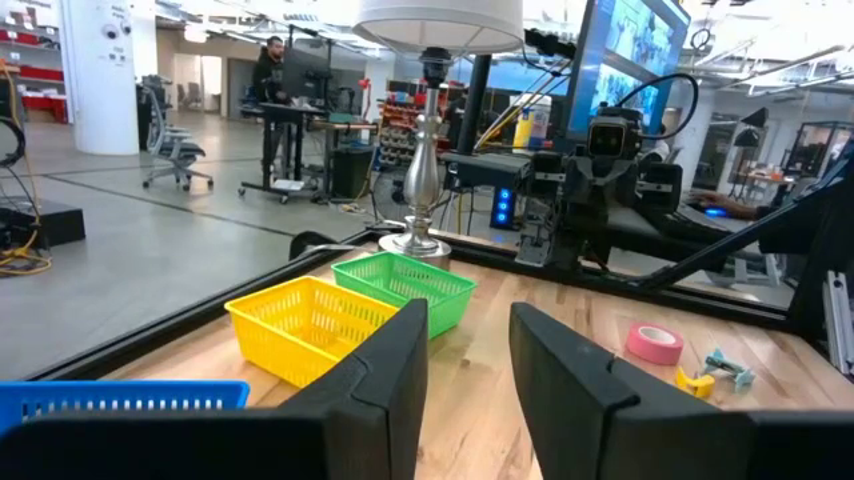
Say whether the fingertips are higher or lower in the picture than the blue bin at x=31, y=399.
higher

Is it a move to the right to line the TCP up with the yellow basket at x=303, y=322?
no

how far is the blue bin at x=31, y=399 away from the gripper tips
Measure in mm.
roughly 333mm

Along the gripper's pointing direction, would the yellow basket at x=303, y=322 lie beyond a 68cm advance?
no

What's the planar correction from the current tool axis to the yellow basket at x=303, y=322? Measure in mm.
left by 160mm and down by 201mm

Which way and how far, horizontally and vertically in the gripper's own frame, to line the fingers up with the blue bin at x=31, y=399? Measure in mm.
left by 273mm and down by 135mm

